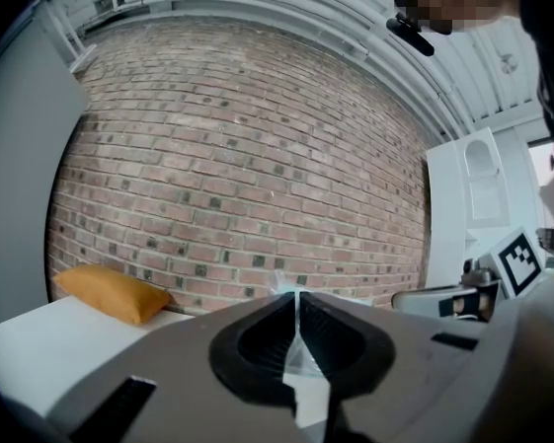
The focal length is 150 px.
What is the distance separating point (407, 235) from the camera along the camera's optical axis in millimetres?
750

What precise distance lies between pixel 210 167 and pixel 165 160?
0.179m

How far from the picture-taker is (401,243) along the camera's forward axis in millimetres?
728

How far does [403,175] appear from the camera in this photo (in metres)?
0.776

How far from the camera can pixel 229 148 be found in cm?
52.5

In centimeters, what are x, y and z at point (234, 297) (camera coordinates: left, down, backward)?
(15.5, 27.1, -49.9)

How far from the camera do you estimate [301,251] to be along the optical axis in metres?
0.569

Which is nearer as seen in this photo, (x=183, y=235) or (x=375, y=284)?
(x=183, y=235)

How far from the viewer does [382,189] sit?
706mm

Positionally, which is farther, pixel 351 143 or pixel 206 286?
pixel 351 143

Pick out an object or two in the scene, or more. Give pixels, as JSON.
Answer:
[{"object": "package", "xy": [296, 355]}]

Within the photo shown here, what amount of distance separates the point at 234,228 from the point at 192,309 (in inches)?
13.13

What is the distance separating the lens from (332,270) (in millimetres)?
597

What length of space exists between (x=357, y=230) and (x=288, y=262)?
1.206 feet

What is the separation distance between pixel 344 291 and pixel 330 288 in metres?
0.083

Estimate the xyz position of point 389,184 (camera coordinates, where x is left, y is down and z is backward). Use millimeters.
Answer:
(-660, -219, -726)

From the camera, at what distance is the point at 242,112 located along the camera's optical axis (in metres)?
0.543

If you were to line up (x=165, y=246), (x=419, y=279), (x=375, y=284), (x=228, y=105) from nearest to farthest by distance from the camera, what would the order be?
(x=165, y=246), (x=228, y=105), (x=375, y=284), (x=419, y=279)
